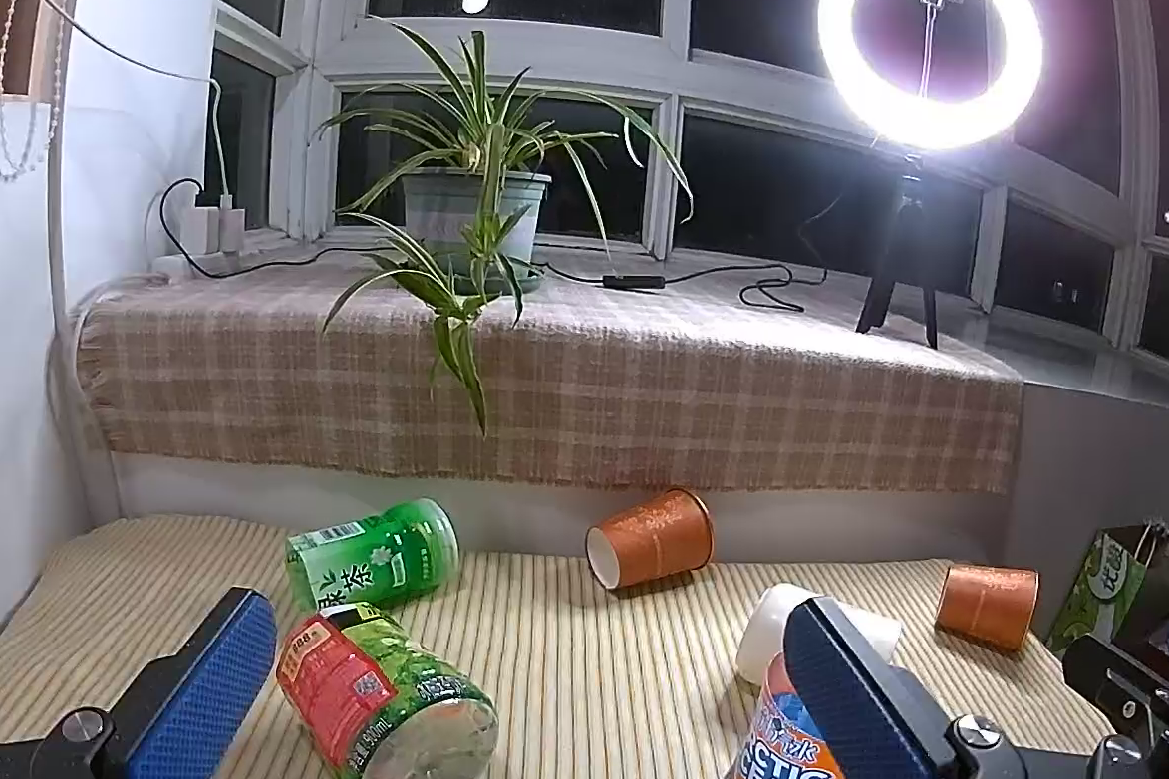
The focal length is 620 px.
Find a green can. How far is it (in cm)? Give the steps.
Location: (393, 556)
Endpoints: (361, 519), (386, 603)
Span in the image = √((386 - 361)² + (603 - 519)²) = 88 px
Physical span ≈ 6.1 cm
Distance from the camera = focal length × physical span / span in the image = 620 × 6.1 / 88 = 43.0 cm
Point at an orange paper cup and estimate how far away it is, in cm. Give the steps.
Location: (659, 538)
Endpoints: (588, 560), (710, 520)
Span in the image = √((710 - 588)² + (560 - 520)²) = 128 px
Physical span ≈ 10.1 cm
Distance from the camera = focal length × physical span / span in the image = 620 × 10.1 / 128 = 48.9 cm
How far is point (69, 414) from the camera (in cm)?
46.4
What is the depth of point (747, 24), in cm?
101.8
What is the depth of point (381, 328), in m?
0.455
